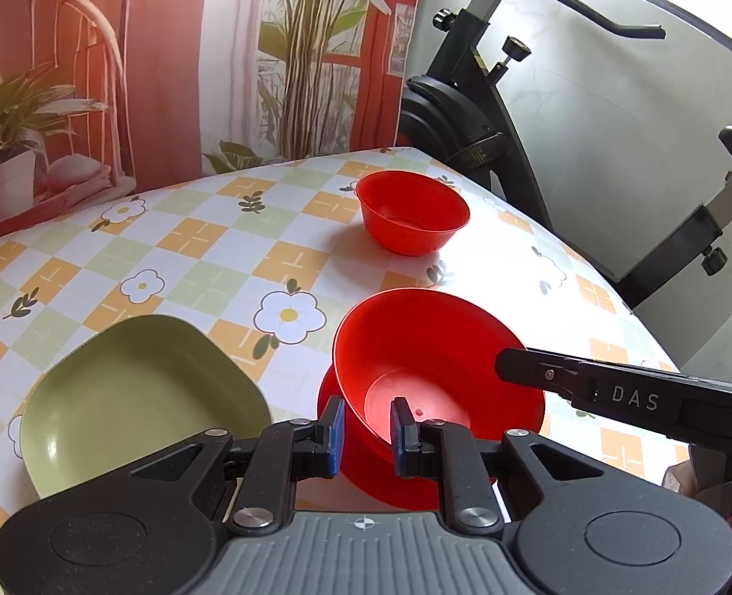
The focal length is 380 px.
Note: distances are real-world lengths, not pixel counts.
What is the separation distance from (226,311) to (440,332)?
17.4cm

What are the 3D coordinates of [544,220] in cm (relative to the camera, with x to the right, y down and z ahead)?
(35.1, -15.5, 68.5)

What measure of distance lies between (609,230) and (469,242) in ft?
2.192

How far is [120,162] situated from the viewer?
0.456 metres

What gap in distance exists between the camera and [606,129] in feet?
2.386

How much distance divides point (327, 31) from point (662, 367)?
0.675 metres

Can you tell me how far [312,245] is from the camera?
1.212 ft

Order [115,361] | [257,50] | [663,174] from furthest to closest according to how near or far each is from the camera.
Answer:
[663,174] → [257,50] → [115,361]

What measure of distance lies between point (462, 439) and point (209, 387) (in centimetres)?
17.8

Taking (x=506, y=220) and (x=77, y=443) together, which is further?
(x=506, y=220)

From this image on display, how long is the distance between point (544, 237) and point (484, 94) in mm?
363

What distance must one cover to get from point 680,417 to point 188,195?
476 mm

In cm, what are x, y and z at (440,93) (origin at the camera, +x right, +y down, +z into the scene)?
(15.8, -43.3, 71.2)

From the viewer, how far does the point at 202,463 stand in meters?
0.074

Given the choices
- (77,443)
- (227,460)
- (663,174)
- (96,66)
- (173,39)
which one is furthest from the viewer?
(663,174)

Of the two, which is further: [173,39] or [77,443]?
[173,39]

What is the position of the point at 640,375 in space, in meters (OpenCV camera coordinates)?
(0.099, 0.027, 0.109)

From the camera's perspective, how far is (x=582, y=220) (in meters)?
0.879

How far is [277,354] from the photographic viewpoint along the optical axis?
0.276 metres

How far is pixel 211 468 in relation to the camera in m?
0.074

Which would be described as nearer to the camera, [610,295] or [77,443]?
[77,443]

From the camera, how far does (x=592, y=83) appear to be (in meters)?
0.695

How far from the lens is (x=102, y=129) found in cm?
40.2
